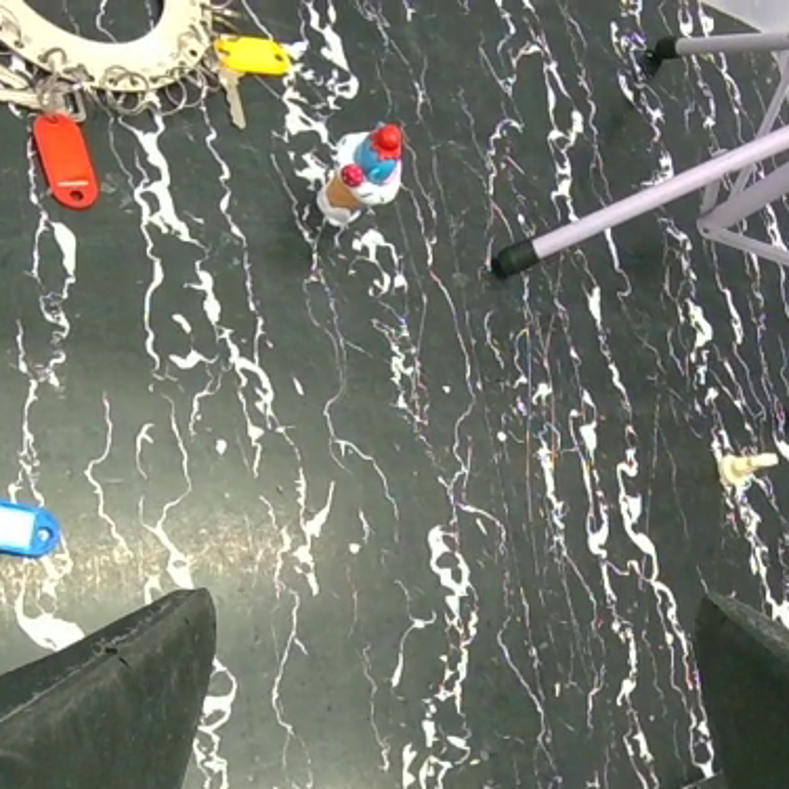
- side offset from the gripper to the red key at x=61, y=145 (centimeters; use signs: + is right): -20
- forward gap from the jaw tips along the tool axis to the red key at x=61, y=145 (centimeters): 32
